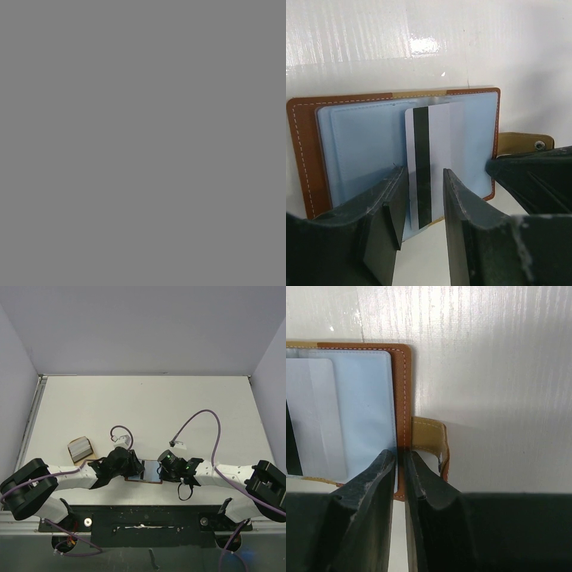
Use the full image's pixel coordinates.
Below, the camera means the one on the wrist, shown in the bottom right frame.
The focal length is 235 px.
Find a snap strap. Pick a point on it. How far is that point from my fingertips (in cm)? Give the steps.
Where the fingertips would meet: at (399, 456), depth ≈ 14.9 cm
Snap strap: at (429, 438), depth ≈ 14.2 cm
Forward = object depth - fingertip depth = 14.2 - 14.9 = -0.7 cm
Right of the fingertips ≈ 1.8 cm
Down from the fingertips ≈ -1.2 cm
Total distance = sqrt(forward^2 + right^2 + down^2) = sqrt((-0.7)^2 + 1.8^2 + (-1.2)^2) = 2.3 cm
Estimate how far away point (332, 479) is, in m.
0.172
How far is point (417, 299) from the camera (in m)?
0.120
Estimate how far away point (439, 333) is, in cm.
12.2
